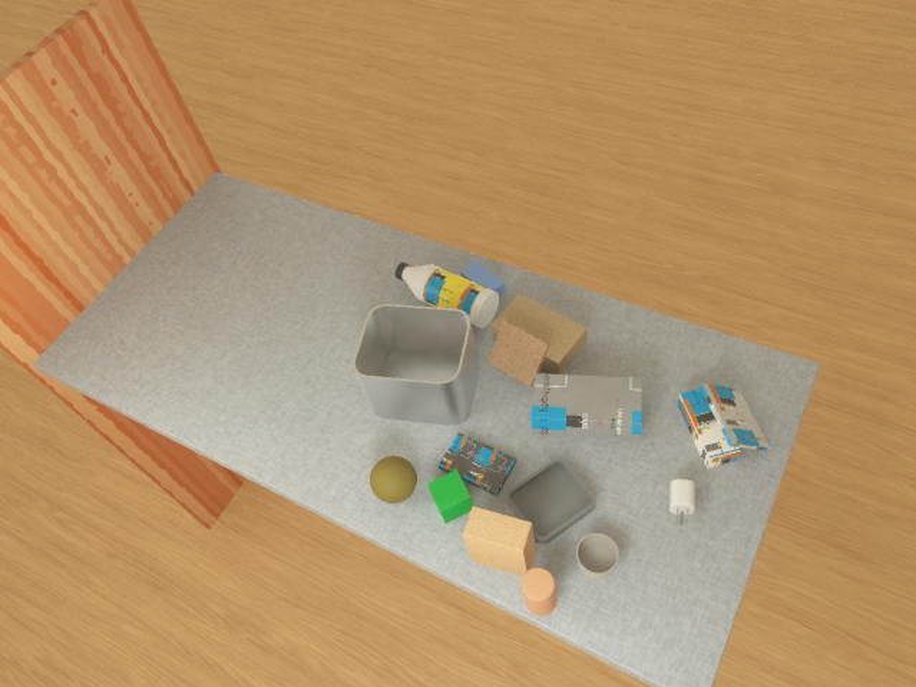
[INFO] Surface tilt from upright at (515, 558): 0°
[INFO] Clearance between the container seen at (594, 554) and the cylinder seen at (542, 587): 1.7 inches
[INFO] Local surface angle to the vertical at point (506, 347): 44°
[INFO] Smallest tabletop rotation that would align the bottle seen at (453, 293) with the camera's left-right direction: 34°
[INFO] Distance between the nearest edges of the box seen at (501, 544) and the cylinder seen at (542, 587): 0.5 inches
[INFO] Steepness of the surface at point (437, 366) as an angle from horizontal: 0°
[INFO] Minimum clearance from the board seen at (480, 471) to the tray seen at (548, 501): 0.6 inches
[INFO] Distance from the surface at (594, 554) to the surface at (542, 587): 4.5 inches
